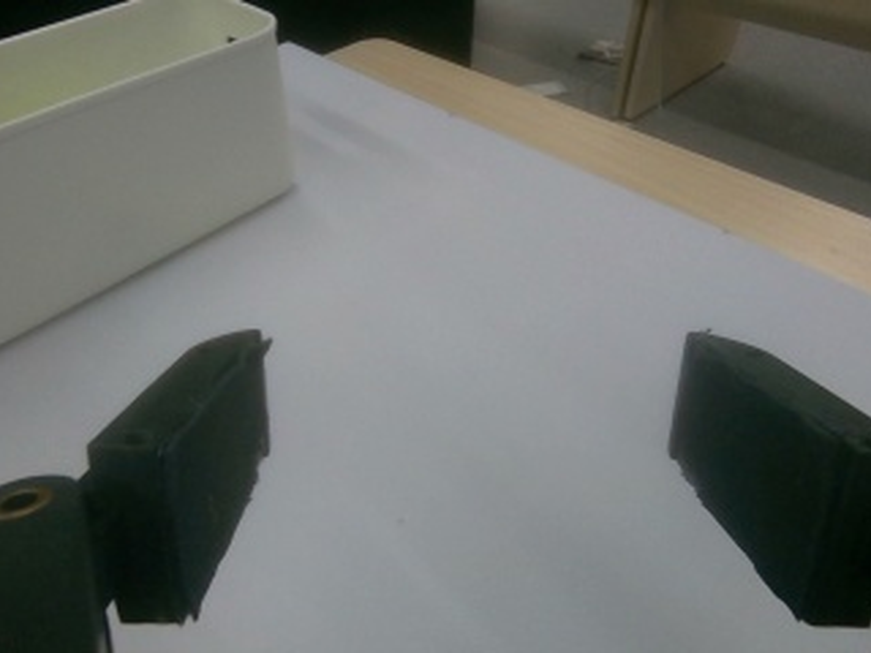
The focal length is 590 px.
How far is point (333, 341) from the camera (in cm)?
27.2
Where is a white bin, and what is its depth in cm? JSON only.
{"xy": [61, 151], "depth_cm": 24.9}
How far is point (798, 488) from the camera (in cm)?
7.2
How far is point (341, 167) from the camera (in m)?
0.371
